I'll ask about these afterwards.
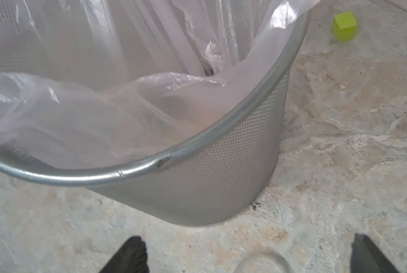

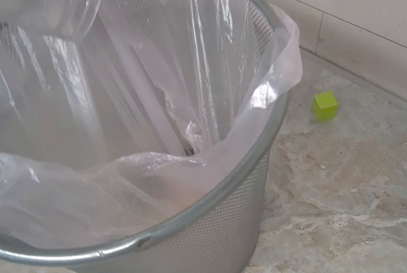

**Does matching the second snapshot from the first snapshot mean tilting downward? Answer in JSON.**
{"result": "no"}

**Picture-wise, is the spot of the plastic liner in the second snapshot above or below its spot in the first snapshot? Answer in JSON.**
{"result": "below"}

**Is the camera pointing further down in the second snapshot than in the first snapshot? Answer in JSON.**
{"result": "no"}

